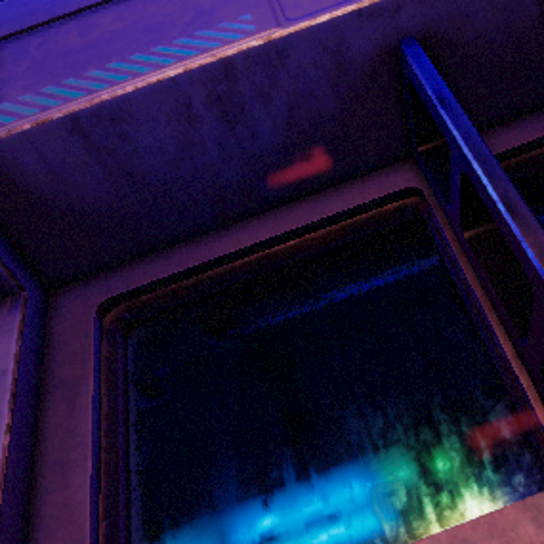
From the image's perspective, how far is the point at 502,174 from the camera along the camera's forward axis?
1.45 m

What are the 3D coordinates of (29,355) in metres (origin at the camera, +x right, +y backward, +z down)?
(-0.74, -2.13, 0.27)

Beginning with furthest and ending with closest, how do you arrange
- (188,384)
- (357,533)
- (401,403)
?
(188,384), (401,403), (357,533)

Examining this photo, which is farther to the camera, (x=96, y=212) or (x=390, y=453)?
(x=96, y=212)

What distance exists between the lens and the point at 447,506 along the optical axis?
1.56 metres

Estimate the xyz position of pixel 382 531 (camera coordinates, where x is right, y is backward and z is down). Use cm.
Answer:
(30, -159, 69)

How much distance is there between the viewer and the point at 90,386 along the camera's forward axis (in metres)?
2.04

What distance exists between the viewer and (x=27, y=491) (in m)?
1.86

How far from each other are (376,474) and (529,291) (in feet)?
2.20

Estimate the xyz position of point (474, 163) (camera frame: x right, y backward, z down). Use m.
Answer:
(0.53, -1.51, -0.28)

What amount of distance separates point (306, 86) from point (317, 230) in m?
0.49

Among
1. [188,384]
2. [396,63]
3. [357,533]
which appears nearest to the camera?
[357,533]

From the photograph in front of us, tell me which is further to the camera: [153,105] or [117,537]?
[153,105]

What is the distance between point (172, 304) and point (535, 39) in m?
1.58

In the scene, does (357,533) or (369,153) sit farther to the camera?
(369,153)

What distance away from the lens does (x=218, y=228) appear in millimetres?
2290

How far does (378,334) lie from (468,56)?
0.99 meters

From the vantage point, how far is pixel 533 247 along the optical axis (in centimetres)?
128

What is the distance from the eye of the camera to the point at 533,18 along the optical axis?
1931 millimetres

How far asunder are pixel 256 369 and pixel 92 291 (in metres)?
0.67

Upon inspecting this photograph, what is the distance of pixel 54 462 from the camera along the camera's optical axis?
6.26ft

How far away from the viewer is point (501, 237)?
68.0 inches

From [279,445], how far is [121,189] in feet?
3.31
